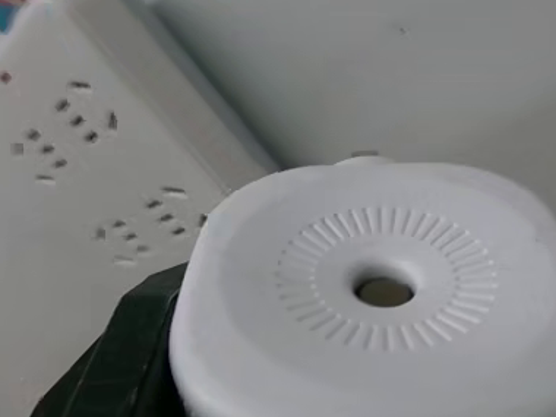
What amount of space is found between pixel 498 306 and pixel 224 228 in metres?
0.039

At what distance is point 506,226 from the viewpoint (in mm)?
79

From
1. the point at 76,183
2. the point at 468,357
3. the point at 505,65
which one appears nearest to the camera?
the point at 468,357

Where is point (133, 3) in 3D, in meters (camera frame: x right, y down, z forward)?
(-0.043, -0.061, 0.175)

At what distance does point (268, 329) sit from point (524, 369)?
2.9 centimetres

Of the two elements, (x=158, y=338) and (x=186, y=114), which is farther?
(x=186, y=114)

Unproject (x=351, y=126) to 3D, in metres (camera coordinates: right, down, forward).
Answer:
(0.024, -0.027, 0.187)

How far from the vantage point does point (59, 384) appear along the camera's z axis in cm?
6.8

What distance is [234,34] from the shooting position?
7.26 inches

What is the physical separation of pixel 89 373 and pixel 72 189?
153 millimetres

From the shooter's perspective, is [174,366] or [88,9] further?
[88,9]

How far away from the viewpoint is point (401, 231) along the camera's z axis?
8.1 cm

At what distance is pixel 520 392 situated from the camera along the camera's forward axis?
0.058 meters

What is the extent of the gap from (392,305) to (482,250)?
0.014 metres

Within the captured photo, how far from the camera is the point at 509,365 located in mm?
60

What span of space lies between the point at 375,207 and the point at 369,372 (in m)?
0.030

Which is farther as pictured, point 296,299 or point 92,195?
point 92,195

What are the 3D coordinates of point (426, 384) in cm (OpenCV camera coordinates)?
(1.6, 1.9, 5.9)

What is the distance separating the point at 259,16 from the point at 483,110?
0.074 meters

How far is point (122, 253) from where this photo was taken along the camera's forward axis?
22.6 centimetres

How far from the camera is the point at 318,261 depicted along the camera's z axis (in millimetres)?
77

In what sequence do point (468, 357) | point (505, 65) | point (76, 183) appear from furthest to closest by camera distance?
point (76, 183) > point (505, 65) > point (468, 357)

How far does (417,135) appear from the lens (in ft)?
0.586
